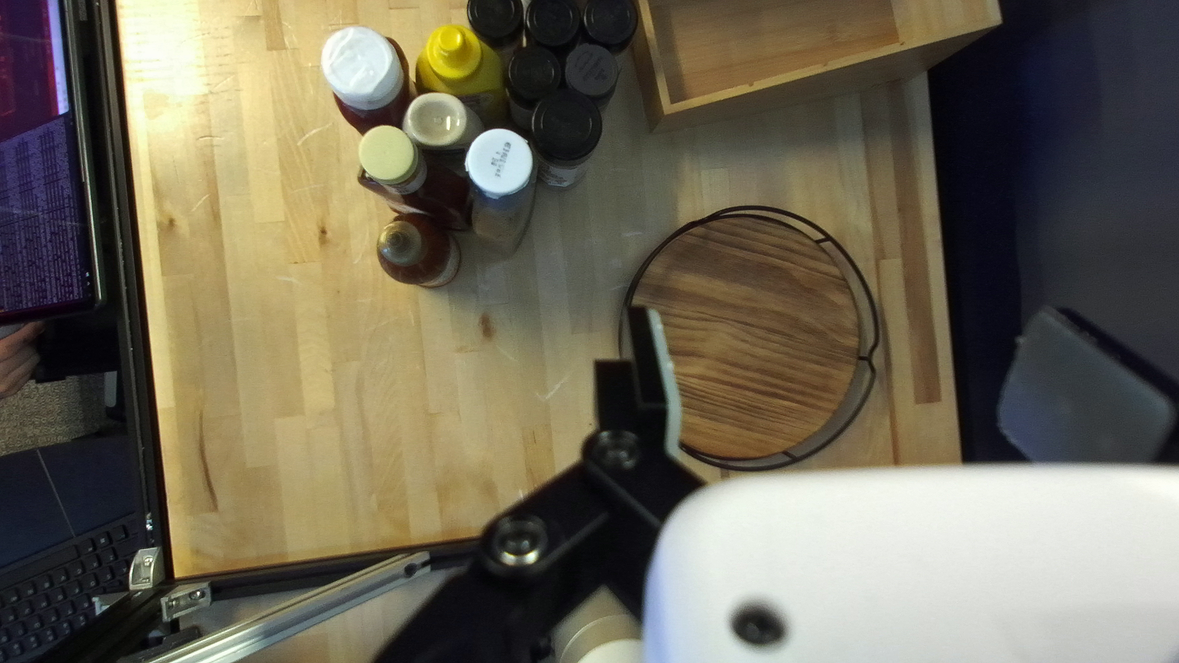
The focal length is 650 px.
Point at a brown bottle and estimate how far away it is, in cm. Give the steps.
Location: (419, 256)
Opposite edges: (397, 280), (437, 228)
Size in pixels = sqrt((437 - 397)^2 + (280 - 228)^2) = 66 px
True size ≈ 5.0 cm
Depth = focal length * true size / size in pixels = 650 * 5.0 / 66 = 49.2 cm
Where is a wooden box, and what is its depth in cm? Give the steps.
Location: (734, 56)
Opposite edges: (636, 65), (931, 65)
Size in pixels = 931 - 636 = 295 px
True size ≈ 27.7 cm
Depth = focal length * true size / size in pixels = 650 * 27.7 / 295 = 61.0 cm
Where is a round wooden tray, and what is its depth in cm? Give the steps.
Location: (743, 284)
Opposite edges: (712, 215), (804, 454)
Size in pixels = sqrt((804 - 712)^2 + (454 - 215)^2) = 256 px
True size ≈ 24.8 cm
Depth = focal length * true size / size in pixels = 650 * 24.8 / 256 = 63.0 cm
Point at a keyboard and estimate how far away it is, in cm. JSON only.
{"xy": [80, 571], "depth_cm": 75.5}
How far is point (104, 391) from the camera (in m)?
1.373
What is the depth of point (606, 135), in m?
0.623
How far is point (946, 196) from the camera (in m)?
0.858
